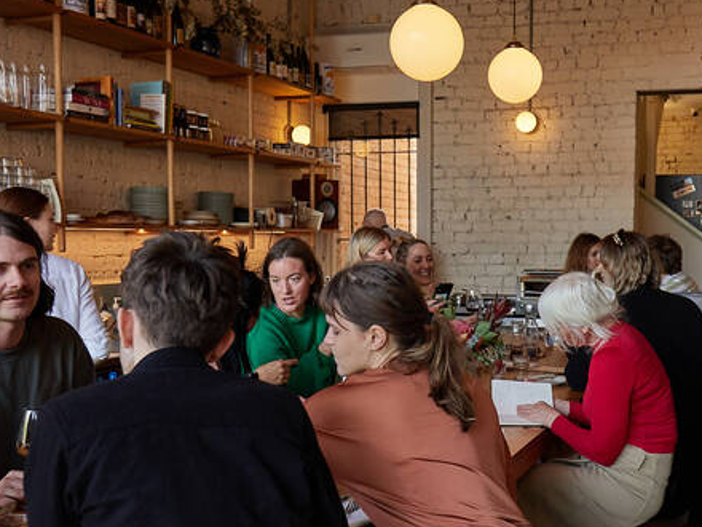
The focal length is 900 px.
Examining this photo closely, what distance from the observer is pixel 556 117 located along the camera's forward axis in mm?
7907

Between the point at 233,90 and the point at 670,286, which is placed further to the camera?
the point at 233,90

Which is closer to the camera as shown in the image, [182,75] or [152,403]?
[152,403]

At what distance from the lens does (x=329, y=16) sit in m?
8.71

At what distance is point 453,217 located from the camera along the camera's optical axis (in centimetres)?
832

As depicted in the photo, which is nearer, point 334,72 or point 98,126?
point 98,126

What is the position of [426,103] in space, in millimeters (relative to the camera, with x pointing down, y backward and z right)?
(-1476, -8363, 707)

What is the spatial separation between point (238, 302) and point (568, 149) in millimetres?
6649

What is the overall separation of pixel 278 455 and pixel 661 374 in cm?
182

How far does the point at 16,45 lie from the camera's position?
5.59 meters

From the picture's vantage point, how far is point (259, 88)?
307 inches

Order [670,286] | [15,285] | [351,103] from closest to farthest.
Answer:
[15,285] → [670,286] → [351,103]

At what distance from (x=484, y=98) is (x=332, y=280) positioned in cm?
629

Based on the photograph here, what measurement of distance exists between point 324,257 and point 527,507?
5966mm

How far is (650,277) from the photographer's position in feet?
12.2

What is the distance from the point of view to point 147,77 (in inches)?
262

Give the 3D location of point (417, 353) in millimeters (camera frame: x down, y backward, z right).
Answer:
(207, -2048, 152)

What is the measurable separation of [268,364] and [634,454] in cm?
128

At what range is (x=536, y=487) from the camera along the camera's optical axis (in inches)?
113

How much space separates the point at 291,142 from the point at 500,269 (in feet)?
7.15

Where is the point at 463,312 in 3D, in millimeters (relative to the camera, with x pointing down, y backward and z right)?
(274, -5006, 634)

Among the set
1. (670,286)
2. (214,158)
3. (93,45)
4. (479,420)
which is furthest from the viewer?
(214,158)

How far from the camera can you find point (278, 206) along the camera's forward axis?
783 cm
